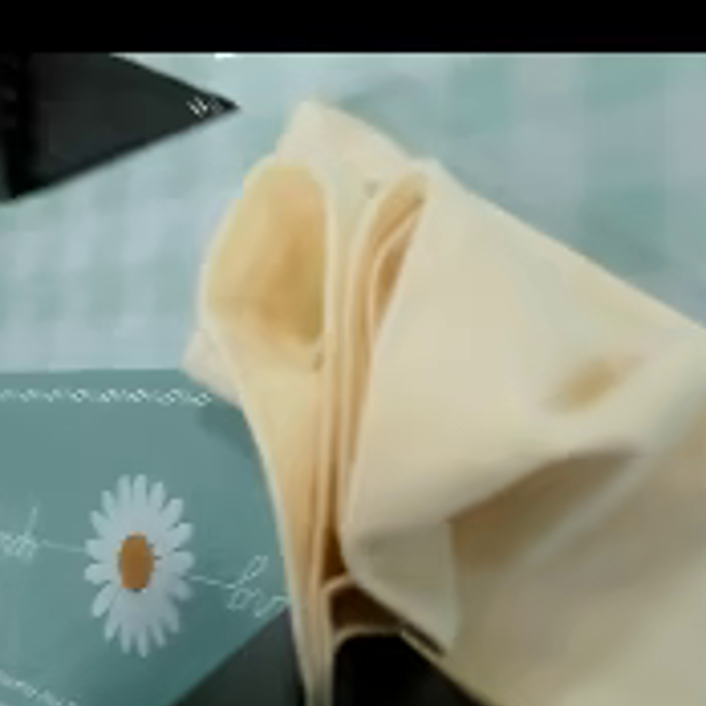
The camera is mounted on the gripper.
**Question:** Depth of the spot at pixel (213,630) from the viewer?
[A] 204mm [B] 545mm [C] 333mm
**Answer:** B

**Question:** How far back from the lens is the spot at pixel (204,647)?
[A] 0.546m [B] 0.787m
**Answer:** A

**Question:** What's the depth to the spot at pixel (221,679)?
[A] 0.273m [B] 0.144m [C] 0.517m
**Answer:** B

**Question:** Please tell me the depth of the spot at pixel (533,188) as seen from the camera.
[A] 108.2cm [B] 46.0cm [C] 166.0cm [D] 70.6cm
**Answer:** B

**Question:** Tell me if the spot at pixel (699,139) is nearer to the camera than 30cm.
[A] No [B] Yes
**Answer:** A

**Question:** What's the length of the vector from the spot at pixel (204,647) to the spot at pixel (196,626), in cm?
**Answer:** 1.4cm

